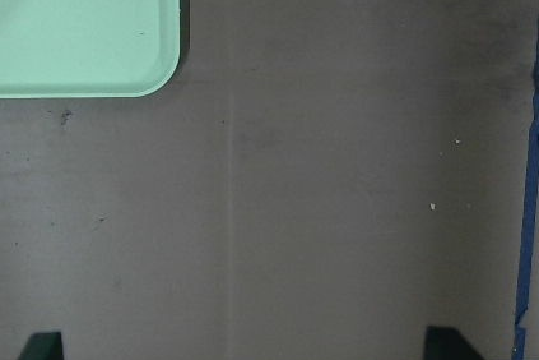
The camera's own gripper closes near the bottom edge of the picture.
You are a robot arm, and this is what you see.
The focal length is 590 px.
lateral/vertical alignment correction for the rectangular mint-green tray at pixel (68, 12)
Left 10.5 cm and up 11.2 cm
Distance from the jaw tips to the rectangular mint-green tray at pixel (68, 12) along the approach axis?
27.8 cm
